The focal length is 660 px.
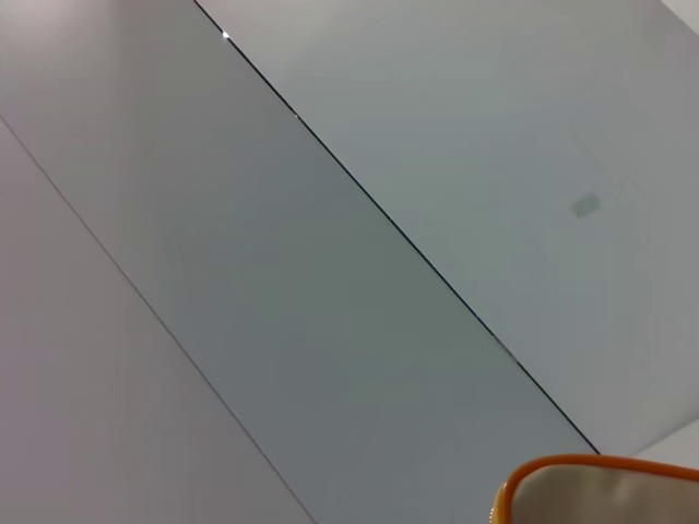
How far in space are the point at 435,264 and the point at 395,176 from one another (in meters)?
0.11

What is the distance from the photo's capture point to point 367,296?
70.3 centimetres

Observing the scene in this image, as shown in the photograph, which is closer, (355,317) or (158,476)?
(158,476)

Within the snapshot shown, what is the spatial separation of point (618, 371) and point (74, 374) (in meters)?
0.57

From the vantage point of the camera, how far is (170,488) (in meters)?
0.50

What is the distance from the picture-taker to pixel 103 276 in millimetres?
564

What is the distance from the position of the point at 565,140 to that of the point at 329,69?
10.72 inches

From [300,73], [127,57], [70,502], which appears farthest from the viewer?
[300,73]

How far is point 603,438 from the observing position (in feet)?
2.56

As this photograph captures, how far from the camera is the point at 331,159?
30.01 inches

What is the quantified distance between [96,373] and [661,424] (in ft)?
1.97

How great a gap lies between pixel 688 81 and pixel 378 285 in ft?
1.19

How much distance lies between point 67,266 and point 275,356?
19.2cm

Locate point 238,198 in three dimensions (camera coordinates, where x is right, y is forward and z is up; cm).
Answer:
(-10.4, 67.0, 6.7)

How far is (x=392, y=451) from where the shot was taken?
2.025ft

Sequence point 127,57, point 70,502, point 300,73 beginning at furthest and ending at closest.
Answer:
point 300,73, point 127,57, point 70,502

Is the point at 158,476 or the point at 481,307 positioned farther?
the point at 481,307

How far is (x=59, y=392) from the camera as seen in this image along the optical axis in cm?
50.0

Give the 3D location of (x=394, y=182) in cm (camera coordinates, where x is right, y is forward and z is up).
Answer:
(6.2, 78.4, 9.7)

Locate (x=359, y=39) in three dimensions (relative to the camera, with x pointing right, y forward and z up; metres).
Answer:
(0.020, 0.745, 0.251)

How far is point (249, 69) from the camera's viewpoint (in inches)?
28.98

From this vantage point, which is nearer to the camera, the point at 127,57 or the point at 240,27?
the point at 127,57

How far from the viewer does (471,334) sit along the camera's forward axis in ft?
2.50
